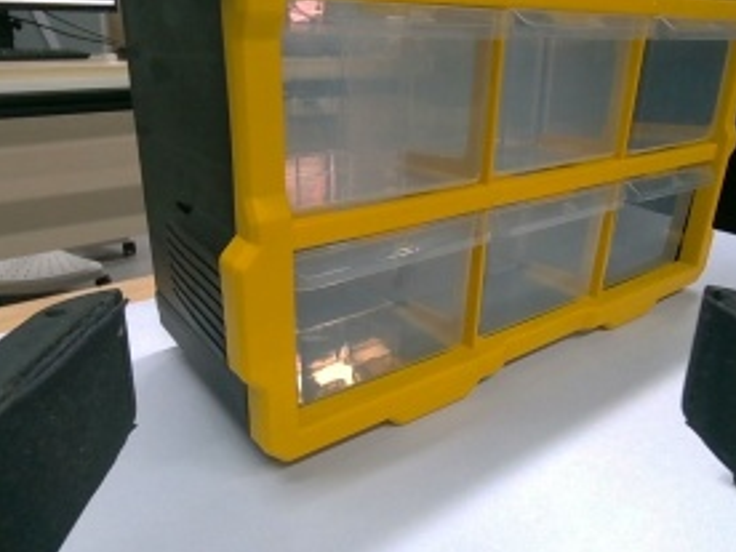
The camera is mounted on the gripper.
farther object (point [345, 356] | point [324, 108]): Point [345, 356].
farther object (point [545, 481] | point [262, 142]): Point [545, 481].
farther object (point [260, 396] | point [686, 353]): Point [686, 353].
distance from camera to point [14, 377]: 2.6 inches.
est. distance point [260, 396] to point [14, 377]: 7.4 inches.
